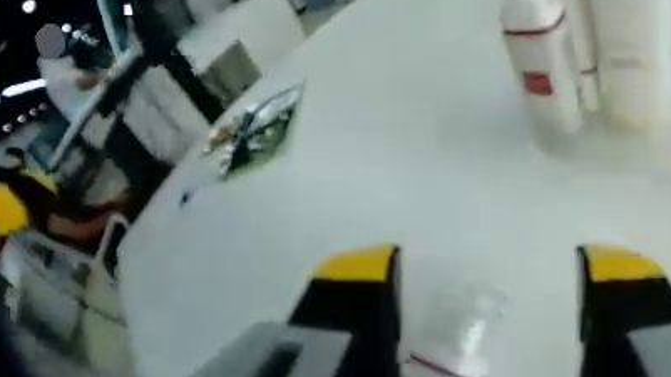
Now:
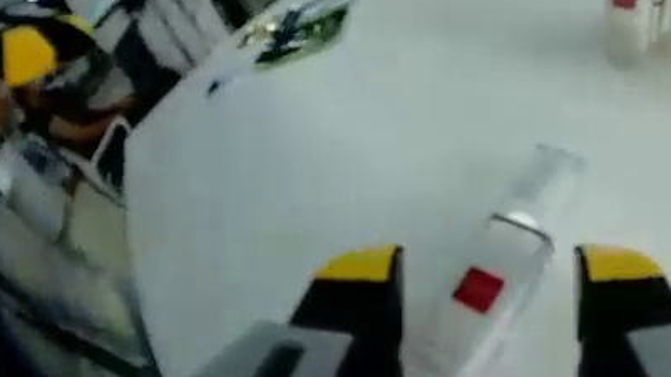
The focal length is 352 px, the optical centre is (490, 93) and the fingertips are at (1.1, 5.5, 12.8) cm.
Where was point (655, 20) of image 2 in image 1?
[589, 90]
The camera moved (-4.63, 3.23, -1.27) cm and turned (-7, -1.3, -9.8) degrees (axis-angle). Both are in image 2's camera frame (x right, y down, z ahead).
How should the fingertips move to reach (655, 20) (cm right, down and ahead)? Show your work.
In image 1: (589, 90)
Lens distortion: too large to triangulate
Depth ≈ 21.4 cm
Right of the camera ≈ 11.1 cm
Down from the camera ≈ -4.9 cm
From the fingertips = (right, down, depth) − fingertips = (11.1, -4.9, 21.4) − (1.1, 5.5, 12.8) = (10.0, -10.4, 8.6) cm
Would the fingertips close on that exact spot? no
